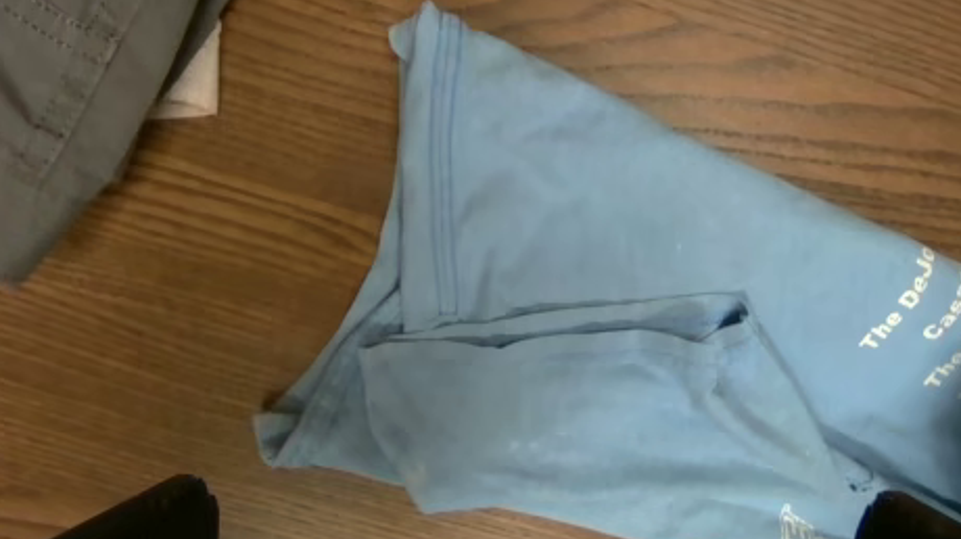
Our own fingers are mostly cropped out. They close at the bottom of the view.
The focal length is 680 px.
Horizontally speaking, is the light blue T-shirt at (652, 356) right of the tool tip? Return a boolean.
Answer:
True
What advance is still needed to bring the fingertips level with the light blue T-shirt at (652, 356)? (Unit: mm) Digits only.
Answer:
186
